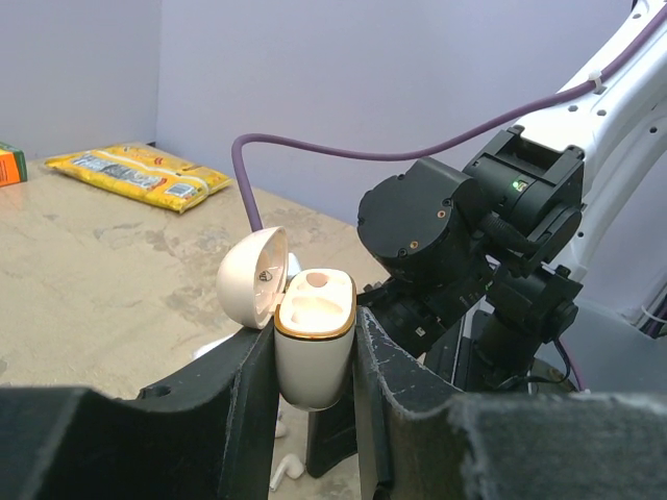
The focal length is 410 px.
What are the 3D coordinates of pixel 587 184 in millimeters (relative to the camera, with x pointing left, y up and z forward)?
(-181, 50, 295)

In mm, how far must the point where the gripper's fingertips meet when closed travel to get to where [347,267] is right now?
478

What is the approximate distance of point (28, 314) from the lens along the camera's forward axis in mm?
389

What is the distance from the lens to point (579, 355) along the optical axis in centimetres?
56.1

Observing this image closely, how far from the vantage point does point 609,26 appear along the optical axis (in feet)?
1.84

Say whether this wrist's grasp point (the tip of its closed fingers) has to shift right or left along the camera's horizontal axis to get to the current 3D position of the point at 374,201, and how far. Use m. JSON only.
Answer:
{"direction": "right", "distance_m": 0.028}

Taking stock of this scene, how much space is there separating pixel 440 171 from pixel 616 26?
53.8cm

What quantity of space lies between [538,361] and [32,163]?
2.703 ft

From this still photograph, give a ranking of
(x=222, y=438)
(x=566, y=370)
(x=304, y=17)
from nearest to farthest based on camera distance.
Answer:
(x=222, y=438) < (x=566, y=370) < (x=304, y=17)

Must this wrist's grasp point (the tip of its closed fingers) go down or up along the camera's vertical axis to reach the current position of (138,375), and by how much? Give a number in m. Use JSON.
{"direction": "down", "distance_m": 0.085}

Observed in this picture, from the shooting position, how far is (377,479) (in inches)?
2.44

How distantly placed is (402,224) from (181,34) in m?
0.79

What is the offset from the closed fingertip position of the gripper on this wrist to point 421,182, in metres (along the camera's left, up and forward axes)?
(-0.054, 0.064, 0.080)

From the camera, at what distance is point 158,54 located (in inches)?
32.62

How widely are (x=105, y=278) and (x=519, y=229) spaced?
17.15 inches

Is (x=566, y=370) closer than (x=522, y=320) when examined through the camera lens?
No

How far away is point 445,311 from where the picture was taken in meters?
0.27

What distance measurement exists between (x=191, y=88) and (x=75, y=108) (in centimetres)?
22.0

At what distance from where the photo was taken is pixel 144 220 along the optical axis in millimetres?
591

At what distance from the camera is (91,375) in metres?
0.35

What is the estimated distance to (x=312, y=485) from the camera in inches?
12.41

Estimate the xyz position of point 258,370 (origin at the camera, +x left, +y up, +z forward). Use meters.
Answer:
(0.018, -0.027, 0.092)

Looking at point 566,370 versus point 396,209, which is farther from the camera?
point 566,370

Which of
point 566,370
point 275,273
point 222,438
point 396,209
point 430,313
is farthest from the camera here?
point 566,370

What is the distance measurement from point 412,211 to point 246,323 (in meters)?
0.14

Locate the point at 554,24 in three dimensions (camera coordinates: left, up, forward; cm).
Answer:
(-31.1, 33.1, 58.1)

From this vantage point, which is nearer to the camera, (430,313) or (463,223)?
(463,223)
